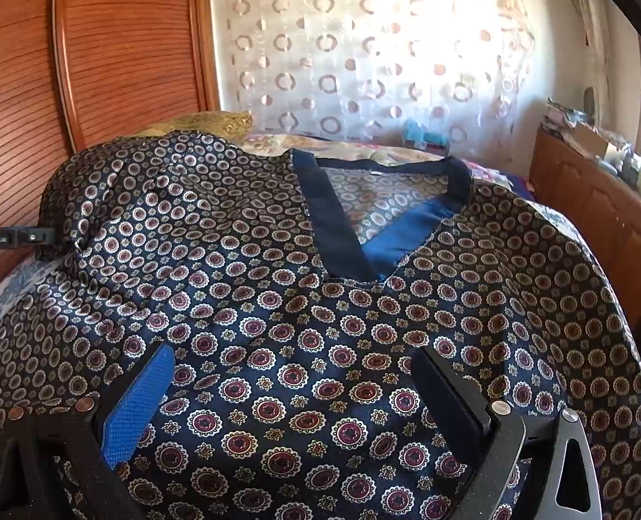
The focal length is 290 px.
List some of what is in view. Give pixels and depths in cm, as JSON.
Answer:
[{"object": "garment", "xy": [300, 373], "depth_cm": 13.3}, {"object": "curtain", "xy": [370, 48], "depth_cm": 149.9}]

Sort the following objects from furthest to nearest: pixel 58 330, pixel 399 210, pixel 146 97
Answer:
1. pixel 146 97
2. pixel 399 210
3. pixel 58 330

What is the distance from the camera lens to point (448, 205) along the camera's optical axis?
267 millimetres

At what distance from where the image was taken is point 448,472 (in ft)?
0.310

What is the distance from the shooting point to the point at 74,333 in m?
0.149

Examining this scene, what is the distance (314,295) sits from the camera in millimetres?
177

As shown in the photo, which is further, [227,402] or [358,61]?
[358,61]

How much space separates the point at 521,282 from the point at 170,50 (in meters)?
1.294

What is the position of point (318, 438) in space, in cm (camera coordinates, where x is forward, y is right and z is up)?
(10.3, 0.1, -7.5)

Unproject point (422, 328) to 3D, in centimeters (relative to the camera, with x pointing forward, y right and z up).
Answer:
(15.9, 6.1, -4.0)

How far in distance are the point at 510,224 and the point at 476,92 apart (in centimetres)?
185.7

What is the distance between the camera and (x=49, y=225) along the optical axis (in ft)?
0.690

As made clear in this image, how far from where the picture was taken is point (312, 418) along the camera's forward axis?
11.2cm

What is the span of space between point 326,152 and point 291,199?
1023 millimetres

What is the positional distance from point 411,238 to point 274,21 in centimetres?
212.3

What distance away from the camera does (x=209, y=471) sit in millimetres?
86

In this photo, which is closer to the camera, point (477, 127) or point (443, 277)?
point (443, 277)

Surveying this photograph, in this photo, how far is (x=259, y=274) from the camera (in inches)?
7.51
